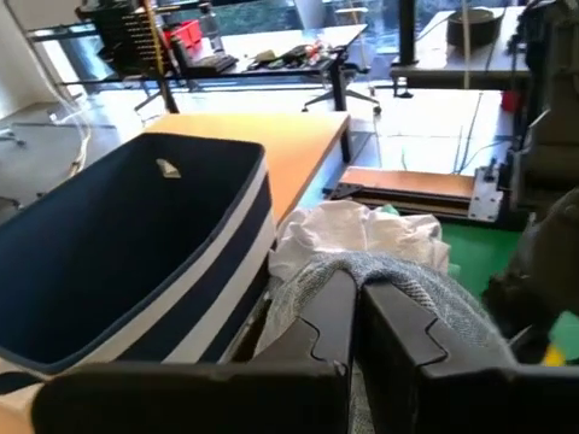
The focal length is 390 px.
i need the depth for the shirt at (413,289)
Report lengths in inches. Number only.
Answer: 3.5
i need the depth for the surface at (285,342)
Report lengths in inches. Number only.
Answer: 2.6
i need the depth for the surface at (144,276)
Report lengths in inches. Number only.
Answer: 27.8
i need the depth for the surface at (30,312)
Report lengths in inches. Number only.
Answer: 21.9
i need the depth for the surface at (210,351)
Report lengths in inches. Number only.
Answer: 21.1
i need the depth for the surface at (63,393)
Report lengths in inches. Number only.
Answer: 1.5
